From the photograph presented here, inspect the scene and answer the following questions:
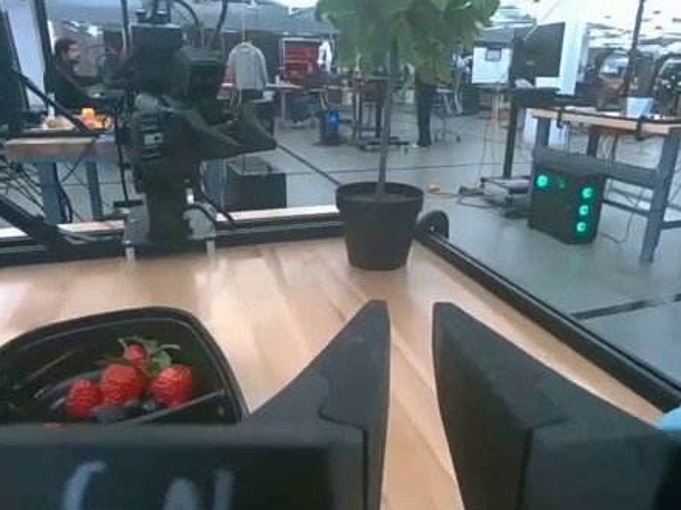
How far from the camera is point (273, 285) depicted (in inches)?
24.74

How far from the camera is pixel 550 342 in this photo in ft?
1.61

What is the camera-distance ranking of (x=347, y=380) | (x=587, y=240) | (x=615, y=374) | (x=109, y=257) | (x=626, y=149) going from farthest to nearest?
(x=626, y=149)
(x=587, y=240)
(x=109, y=257)
(x=615, y=374)
(x=347, y=380)

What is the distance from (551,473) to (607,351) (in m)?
0.45

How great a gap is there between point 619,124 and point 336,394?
3.29 meters

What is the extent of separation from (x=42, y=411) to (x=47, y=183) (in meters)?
1.62

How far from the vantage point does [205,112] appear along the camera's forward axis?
599 mm

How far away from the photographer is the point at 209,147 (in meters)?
0.57

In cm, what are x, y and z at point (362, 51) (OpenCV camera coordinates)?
(2.4, -22.0, 54.4)

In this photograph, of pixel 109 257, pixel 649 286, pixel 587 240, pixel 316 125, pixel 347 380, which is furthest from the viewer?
pixel 316 125

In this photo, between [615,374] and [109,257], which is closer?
[615,374]

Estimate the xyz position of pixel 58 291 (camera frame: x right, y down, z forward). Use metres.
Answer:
(-0.331, 0.043, 0.610)

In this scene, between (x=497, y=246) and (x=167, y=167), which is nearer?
(x=167, y=167)

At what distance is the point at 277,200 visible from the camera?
2663mm

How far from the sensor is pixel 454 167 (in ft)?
15.05

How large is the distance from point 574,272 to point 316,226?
2.40 m

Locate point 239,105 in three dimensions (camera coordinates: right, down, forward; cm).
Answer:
(-12.3, -18.2, 62.2)

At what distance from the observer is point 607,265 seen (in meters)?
2.88

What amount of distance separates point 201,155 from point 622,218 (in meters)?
3.41

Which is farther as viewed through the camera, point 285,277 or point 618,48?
point 618,48

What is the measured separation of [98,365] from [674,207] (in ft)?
11.83

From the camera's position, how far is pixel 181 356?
425mm

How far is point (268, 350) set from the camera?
48.4 centimetres
